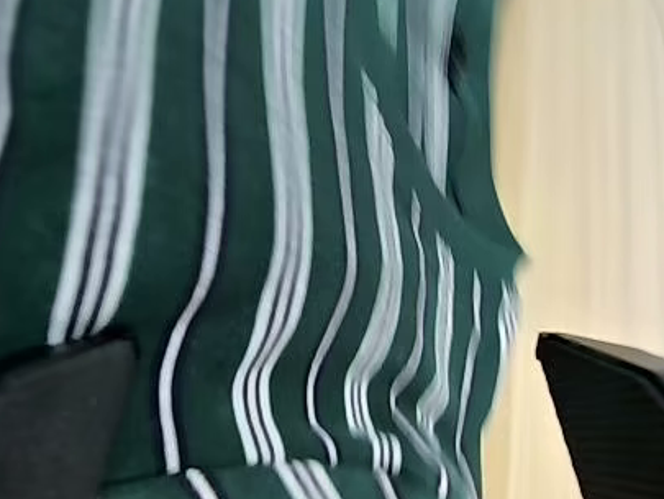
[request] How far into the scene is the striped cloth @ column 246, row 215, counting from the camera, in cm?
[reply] 12.0
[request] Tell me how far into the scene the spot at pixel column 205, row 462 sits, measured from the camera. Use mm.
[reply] 100
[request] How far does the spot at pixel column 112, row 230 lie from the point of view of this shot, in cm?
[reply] 9.8
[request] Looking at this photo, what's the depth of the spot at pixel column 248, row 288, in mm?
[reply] 118
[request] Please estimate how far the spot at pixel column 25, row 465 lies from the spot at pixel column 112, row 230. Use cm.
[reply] 5.1
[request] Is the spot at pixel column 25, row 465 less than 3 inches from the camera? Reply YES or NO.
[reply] YES
